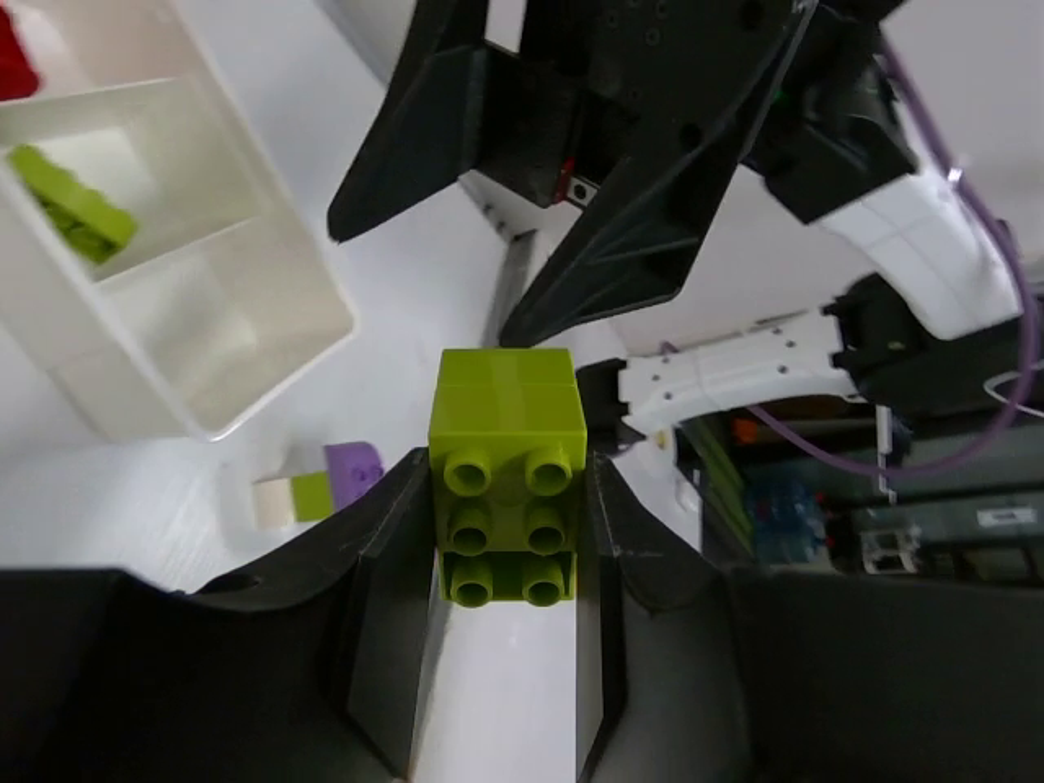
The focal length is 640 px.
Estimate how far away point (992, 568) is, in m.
4.415
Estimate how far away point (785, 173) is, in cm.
29.7
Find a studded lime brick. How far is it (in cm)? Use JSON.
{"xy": [509, 433], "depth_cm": 12.9}
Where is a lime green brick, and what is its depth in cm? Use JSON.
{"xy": [310, 490], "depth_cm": 42.3}
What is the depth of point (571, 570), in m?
0.143
